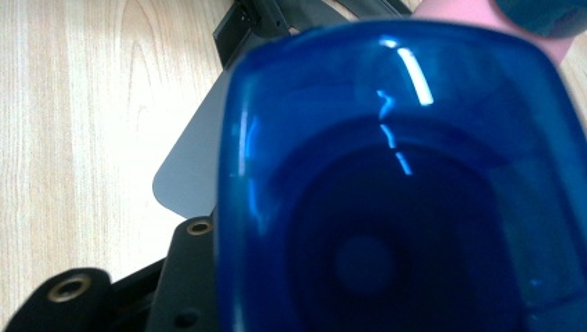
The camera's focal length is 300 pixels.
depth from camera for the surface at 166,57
Roughly 0.211 meters from the viewpoint.

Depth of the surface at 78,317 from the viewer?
It's about 0.050 meters away.

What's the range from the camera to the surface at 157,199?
Roughly 0.188 meters.

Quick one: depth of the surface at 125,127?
I'd say 0.198 meters.

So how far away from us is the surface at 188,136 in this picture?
Looks like 0.198 meters.

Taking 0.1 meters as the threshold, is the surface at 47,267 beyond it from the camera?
Yep

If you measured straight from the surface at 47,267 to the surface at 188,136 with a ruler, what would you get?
The distance is about 0.112 meters.

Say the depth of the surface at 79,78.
Close to 0.203 meters.

